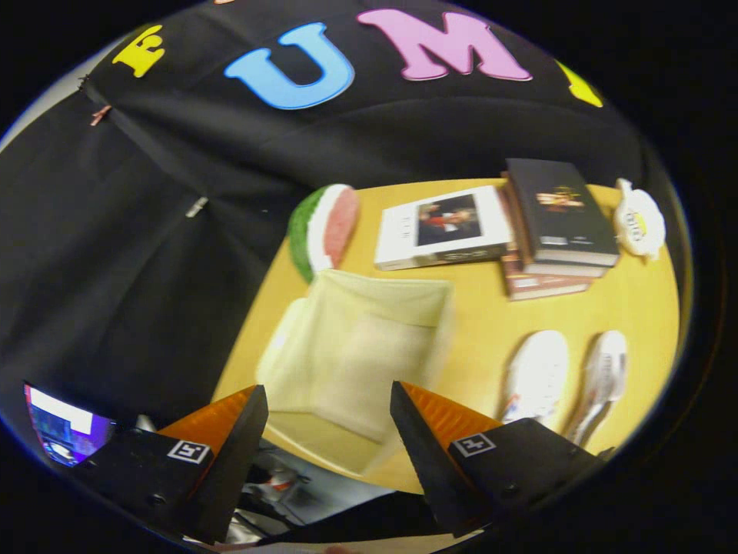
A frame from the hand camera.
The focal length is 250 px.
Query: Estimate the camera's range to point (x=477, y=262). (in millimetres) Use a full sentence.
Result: Point (x=477, y=262) lies at roughly 469 millimetres from the camera.
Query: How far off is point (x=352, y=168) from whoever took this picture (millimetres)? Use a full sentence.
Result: The picture puts point (x=352, y=168) at a depth of 761 millimetres.
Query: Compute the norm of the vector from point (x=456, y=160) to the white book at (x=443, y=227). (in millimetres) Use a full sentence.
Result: The vector from point (x=456, y=160) to the white book at (x=443, y=227) has a length of 382 millimetres.
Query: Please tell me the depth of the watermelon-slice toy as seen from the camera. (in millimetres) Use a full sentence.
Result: The z-distance from the camera to the watermelon-slice toy is 524 millimetres.
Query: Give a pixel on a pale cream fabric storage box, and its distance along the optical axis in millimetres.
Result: (x=359, y=350), 449 millimetres
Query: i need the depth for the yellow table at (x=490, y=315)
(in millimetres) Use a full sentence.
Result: The z-distance from the camera to the yellow table at (x=490, y=315) is 403 millimetres.
